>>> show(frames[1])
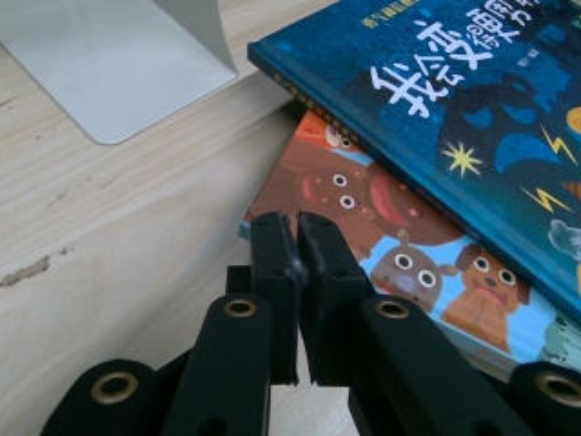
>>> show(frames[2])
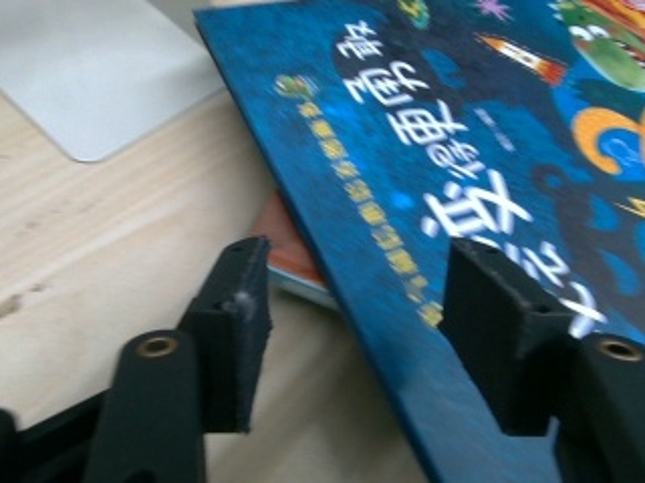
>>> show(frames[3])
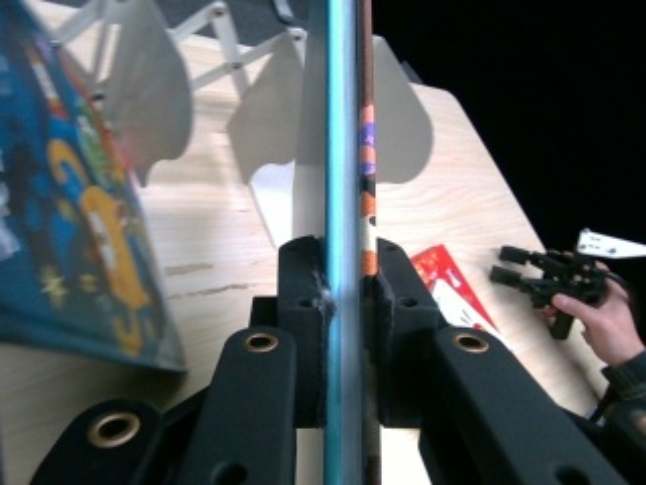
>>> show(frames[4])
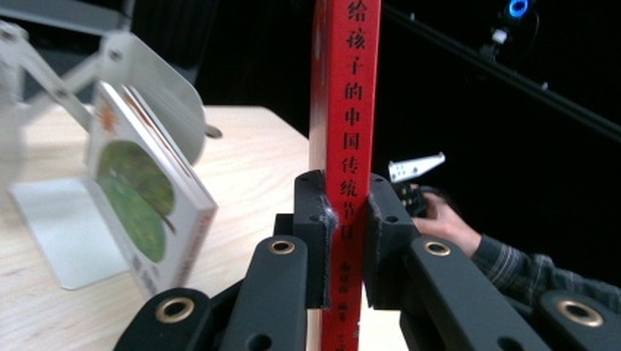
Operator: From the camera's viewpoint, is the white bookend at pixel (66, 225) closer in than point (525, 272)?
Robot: Yes
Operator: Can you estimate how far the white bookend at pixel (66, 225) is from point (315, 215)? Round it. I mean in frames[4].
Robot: 32 cm
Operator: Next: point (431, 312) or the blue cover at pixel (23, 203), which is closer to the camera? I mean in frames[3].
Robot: Point (431, 312)
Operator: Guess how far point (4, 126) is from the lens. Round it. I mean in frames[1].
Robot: 16 cm
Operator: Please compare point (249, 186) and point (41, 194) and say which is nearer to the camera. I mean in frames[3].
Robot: Point (41, 194)
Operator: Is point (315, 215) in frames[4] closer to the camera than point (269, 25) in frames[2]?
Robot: Yes
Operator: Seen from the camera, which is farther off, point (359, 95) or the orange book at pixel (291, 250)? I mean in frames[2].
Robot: Point (359, 95)
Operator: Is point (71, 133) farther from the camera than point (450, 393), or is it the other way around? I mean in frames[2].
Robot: Point (71, 133)
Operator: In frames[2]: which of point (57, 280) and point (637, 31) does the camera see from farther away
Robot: Point (637, 31)
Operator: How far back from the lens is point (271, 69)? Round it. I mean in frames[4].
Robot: 179 cm
